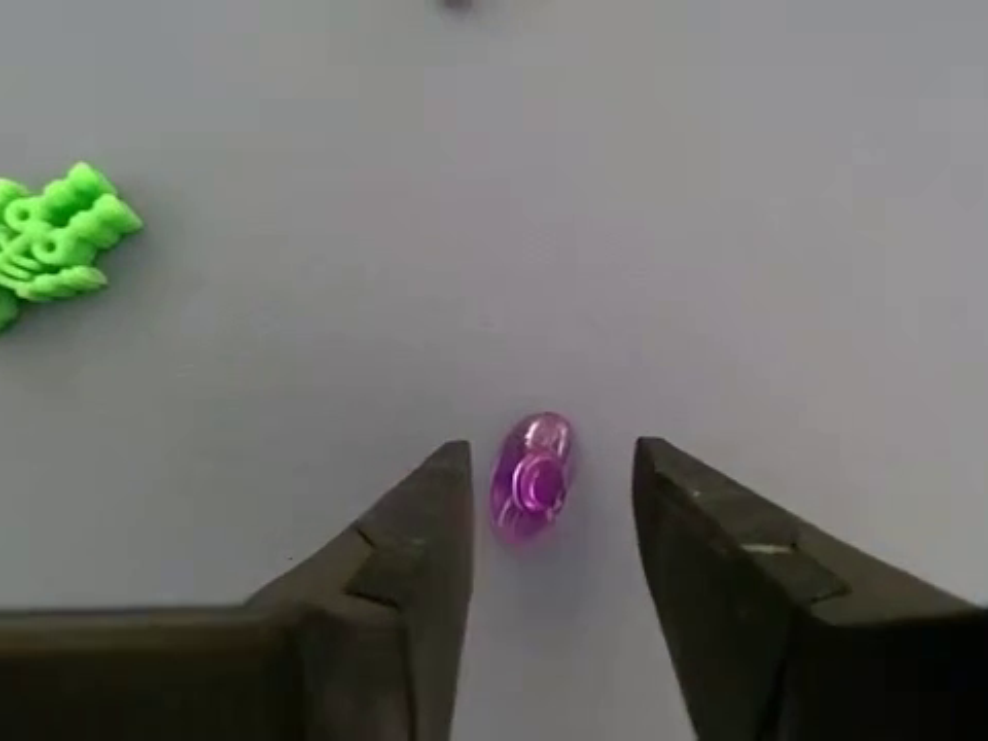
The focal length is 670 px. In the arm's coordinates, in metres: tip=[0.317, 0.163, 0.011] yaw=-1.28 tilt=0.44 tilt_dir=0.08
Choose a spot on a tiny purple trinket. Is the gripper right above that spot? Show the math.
Tiny purple trinket: at (532, 478)
Where the gripper would land: (540, 476)
Error right in the image ≈ -0.001 m
Error up in the image ≈ -0.001 m
Image right, in the arm's axes = (cos(yaw), sin(yaw)) = (cos(-1.28), sin(-1.28)) = (0.287, -0.958)
Image up, in the arm's axes = (-sin(yaw), cos(yaw)) = (0.958, 0.287)
Move = error right * image right + error up * image up = -0.001 * (0.287, -0.958) + (-0.001) * (0.958, 0.287) = (-0.001, 0.001) m
Goal = tip + move = (0.317, 0.163) + (-0.001, 0.001) = (0.316, 0.164) m
Distance to move = sqrt((-0.001)^2 + 0.001^2) = 0.001 m
Lined up (within 0.02 m)? 0.001 < 0.02, so yes
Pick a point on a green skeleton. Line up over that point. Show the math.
Green skeleton: at (17, 252)
Where the gripper would land: (540, 476)
Error right in the image ≈ -0.085 m
Error up in the image ≈ 0.036 m
Image right, in the arm's axes = (cos(yaw), sin(yaw)) = (cos(-1.28), sin(-1.28)) = (0.287, -0.958)
Image up, in the arm's axes = (-sin(yaw), cos(yaw)) = (0.958, 0.287)
Move = error right * image right + error up * image up = -0.085 * (0.287, -0.958) + 0.036 * (0.958, 0.287) = (0.010, 0.092) m
Goal = tip + move = (0.317, 0.163) + (0.010, 0.092) = (0.327, 0.255) m
Distance to move = sqrt(0.010^2 + 0.092^2) = 0.093 m
Lined up before the move (within 0.02 m)? 0.093 >= 0.02, so no
